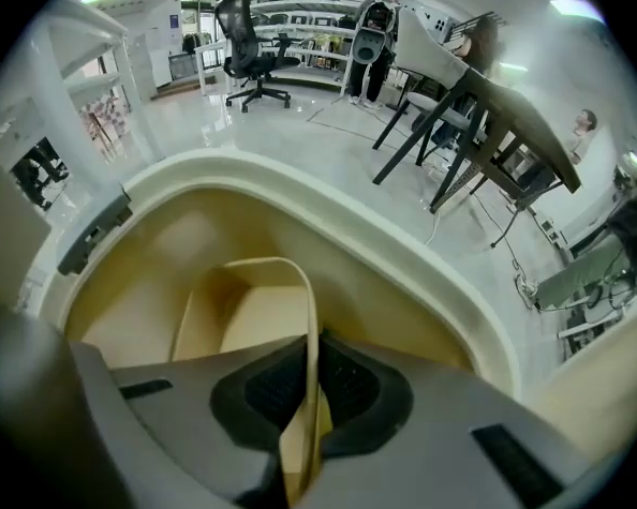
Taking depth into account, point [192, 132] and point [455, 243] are 1820 millimetres apart.
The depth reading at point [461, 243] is 674 millimetres.
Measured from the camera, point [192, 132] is 842 millimetres away.
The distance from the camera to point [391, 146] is 1064 millimetres.
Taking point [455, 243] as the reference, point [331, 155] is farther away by 159 millimetres.
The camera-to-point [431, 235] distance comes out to 652 millimetres.
